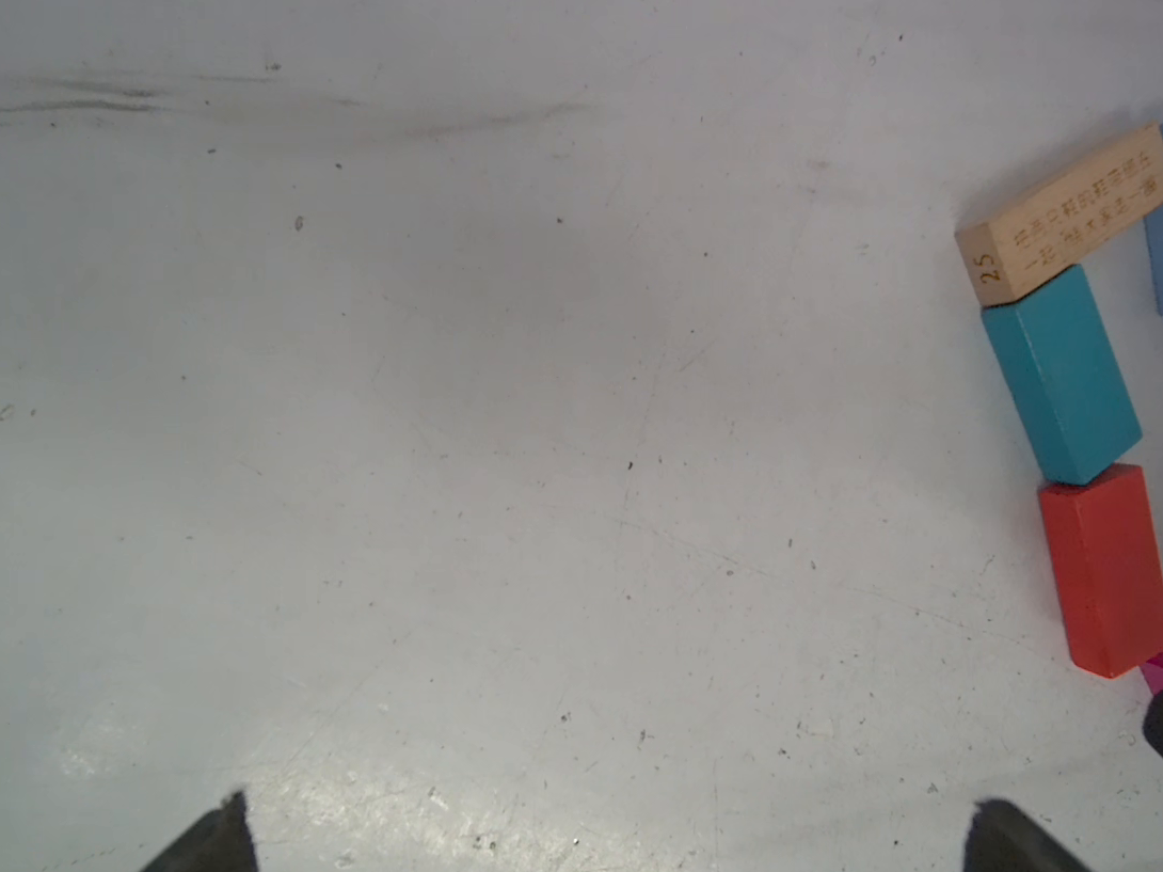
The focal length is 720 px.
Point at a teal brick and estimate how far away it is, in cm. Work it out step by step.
Pixel: (1050, 342)
Edges: (1032, 293), (1101, 472)
Apparent size = sqrt((1101 - 1032)**2 + (472 - 293)**2) = 192 px
True size ~ 5.9 cm
Distance = focal length * true size / apparent size = 720 * 5.9 / 192 = 22.1 cm
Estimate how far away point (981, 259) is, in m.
0.221
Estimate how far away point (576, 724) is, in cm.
19.9
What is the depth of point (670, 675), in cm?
20.6
